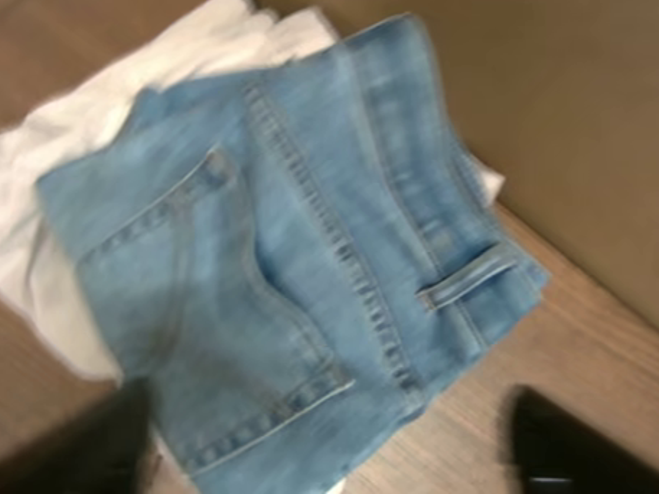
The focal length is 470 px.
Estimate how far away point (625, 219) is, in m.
0.331
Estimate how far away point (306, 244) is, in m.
0.243
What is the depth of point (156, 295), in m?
0.230
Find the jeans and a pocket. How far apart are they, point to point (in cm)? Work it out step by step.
Jeans: pixel (306, 272), depth: about 23.9 cm
Pocket: pixel (206, 333), depth: about 22.6 cm
Offset in the image plane: about 5.5 cm
Depth offset = 23.9 - 22.6 = 1.3 cm
Total distance = sqrt(offset in the image plane^2 + depth offset^2) = sqrt(5.5^2 + 1.3^2) = 5.7 cm
